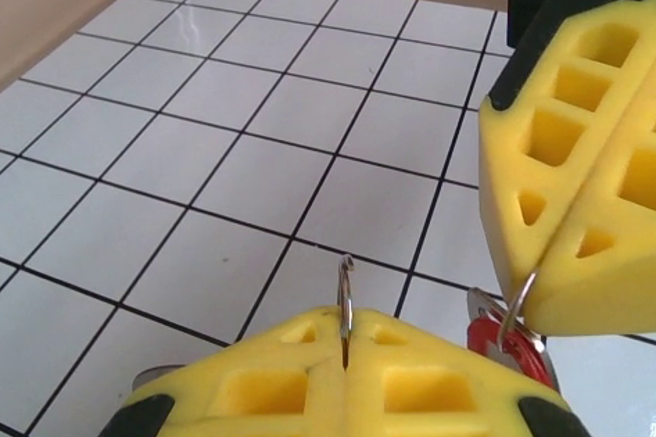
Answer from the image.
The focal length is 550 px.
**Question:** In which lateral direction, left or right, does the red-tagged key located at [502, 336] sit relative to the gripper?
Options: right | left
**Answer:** right

